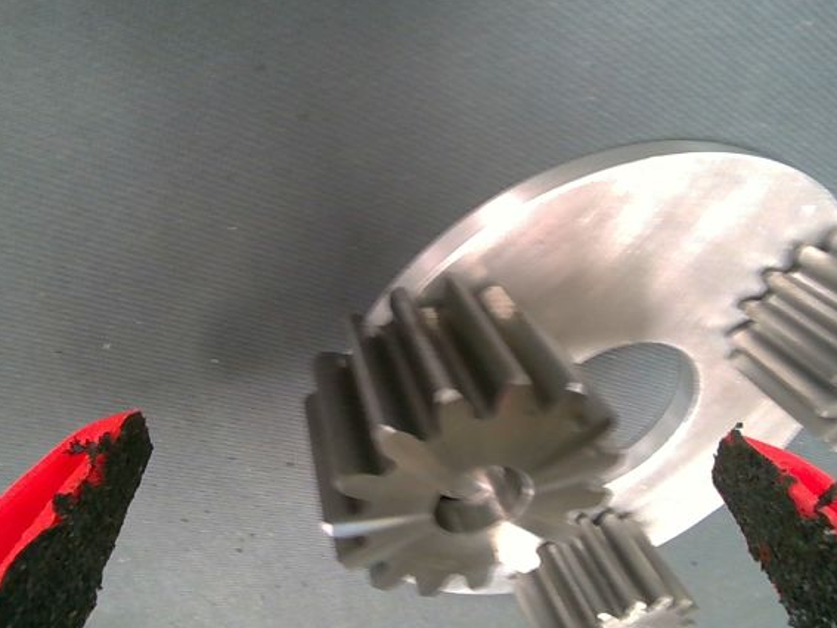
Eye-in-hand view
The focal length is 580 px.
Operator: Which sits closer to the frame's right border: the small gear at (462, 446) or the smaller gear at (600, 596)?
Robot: the smaller gear
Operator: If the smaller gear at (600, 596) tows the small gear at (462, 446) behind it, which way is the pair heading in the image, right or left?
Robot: right
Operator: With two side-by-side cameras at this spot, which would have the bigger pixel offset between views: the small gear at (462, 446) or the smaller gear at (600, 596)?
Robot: the small gear
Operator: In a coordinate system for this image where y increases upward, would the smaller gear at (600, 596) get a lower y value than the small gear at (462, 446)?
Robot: yes
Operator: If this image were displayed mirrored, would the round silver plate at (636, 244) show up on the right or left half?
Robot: left
